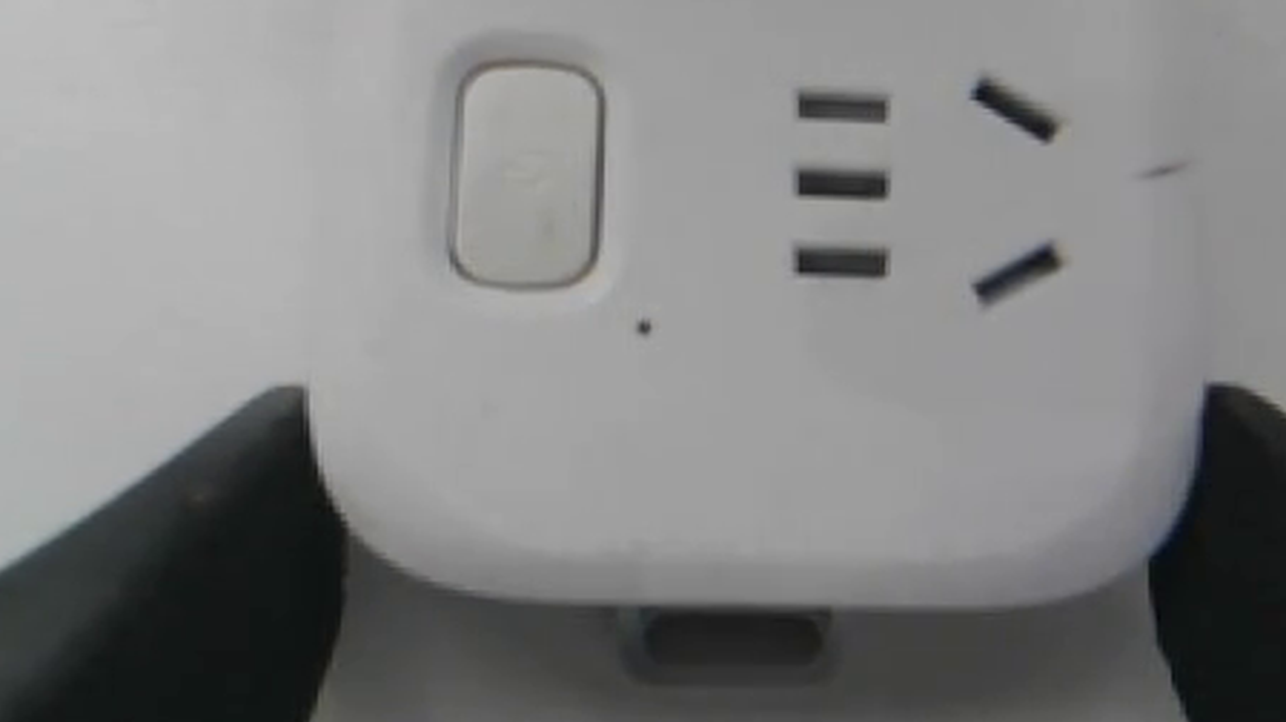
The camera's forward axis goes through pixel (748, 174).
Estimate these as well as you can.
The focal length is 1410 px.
Find the switch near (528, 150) in the camera frame (x forward, y left, z up) and report its coordinates in metres. 0.110, 0.017, 0.002
Where would the power strip be in the camera's coordinate system (x forward, y left, z up)? Give x, y, z in metres. 0.108, -0.001, -0.004
